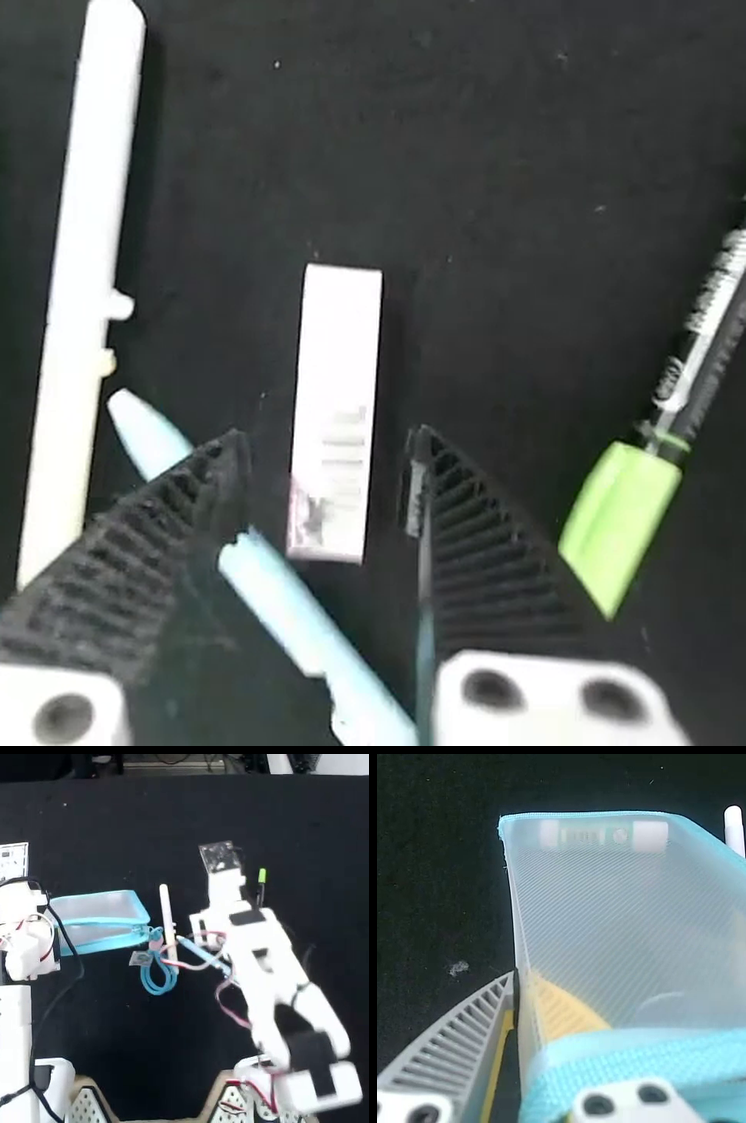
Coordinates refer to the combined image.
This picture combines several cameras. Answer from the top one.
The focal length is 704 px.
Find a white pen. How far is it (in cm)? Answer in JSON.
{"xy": [84, 297], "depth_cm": 15.8}
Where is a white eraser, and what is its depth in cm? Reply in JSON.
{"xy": [336, 391], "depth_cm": 15.6}
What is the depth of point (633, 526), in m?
0.152
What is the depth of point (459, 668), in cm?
7.7
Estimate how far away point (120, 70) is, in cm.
15.6
